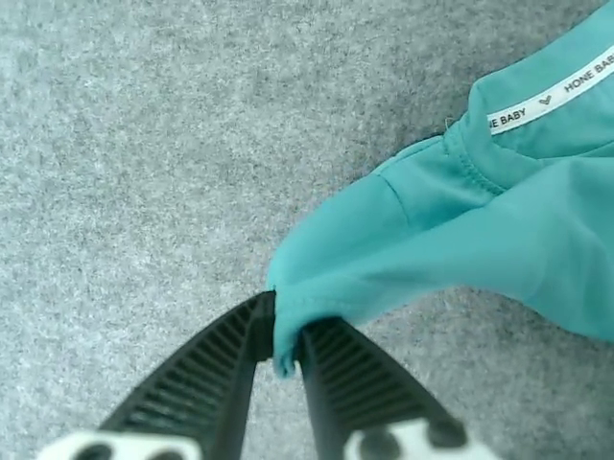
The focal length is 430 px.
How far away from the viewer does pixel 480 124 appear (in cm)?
18.6

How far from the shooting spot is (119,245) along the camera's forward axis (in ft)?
0.80

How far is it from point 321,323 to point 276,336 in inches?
0.52

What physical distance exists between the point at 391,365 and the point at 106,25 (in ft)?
0.76

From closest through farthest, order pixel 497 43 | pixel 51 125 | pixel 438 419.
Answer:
pixel 438 419, pixel 497 43, pixel 51 125

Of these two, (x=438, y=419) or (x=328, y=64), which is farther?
(x=328, y=64)

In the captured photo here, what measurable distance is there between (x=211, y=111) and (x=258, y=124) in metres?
0.03

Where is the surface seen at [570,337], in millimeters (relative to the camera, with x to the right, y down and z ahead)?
(131, 53, 214)

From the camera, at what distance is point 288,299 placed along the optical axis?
0.12m

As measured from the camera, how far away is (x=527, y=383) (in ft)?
0.72

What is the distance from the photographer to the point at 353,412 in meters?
0.09

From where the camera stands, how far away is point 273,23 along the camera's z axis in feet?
0.72

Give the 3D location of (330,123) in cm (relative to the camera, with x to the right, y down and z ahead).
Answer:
(1.3, -5.5, 22.0)

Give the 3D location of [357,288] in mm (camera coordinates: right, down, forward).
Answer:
(16, 18, 130)

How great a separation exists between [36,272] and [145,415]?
0.683 feet

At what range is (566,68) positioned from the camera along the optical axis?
183mm

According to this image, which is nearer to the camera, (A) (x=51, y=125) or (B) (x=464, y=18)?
(B) (x=464, y=18)

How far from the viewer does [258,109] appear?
225 mm

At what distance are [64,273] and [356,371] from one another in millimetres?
211

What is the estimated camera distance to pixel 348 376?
0.10 metres

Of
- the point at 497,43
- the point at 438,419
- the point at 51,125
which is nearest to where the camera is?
the point at 438,419

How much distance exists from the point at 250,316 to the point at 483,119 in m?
0.14

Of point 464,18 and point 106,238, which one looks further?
point 106,238
